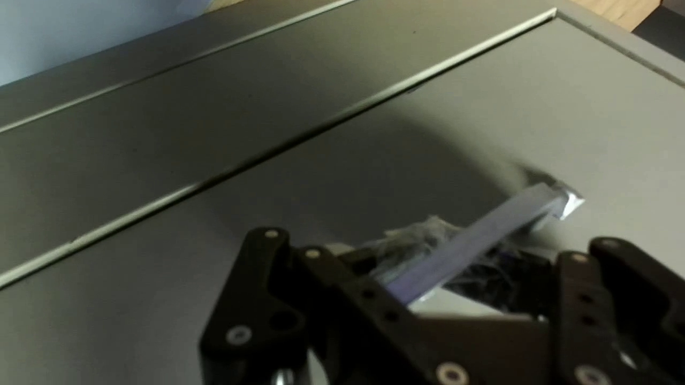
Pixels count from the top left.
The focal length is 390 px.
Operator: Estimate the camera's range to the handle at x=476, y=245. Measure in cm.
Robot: 13.4 centimetres.
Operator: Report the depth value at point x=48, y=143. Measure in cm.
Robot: 19.9 centimetres.
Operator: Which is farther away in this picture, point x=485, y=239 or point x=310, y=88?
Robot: Point x=310, y=88.
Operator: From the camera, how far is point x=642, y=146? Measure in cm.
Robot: 19.5 centimetres.
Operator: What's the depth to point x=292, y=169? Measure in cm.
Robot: 19.1 centimetres.
